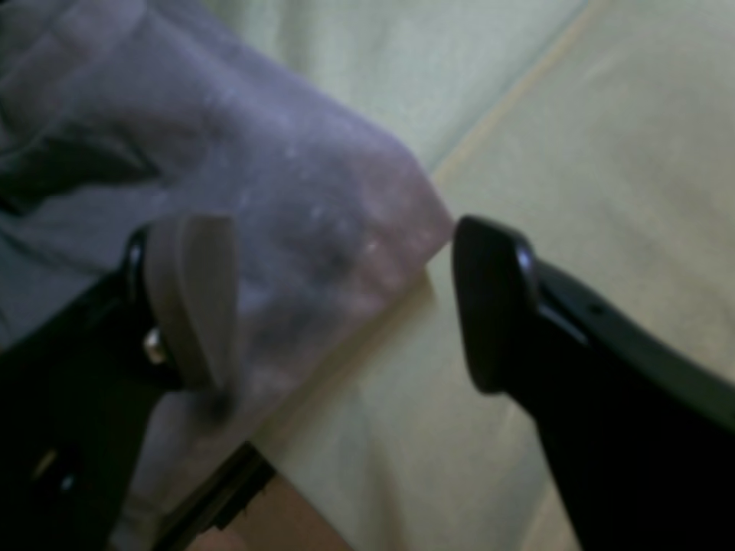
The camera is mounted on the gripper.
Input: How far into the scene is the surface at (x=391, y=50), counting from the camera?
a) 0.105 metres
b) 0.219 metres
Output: b) 0.219 metres
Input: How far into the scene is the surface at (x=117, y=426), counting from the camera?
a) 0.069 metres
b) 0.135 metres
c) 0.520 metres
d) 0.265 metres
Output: a) 0.069 metres
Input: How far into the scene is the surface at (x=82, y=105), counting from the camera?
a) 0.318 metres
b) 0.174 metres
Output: b) 0.174 metres
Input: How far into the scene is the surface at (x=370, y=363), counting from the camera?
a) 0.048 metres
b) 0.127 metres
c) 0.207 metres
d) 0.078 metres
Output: c) 0.207 metres
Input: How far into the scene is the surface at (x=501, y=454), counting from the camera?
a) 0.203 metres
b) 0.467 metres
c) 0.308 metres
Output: a) 0.203 metres
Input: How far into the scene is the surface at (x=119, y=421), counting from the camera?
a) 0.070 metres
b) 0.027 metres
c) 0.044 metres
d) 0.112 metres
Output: a) 0.070 metres
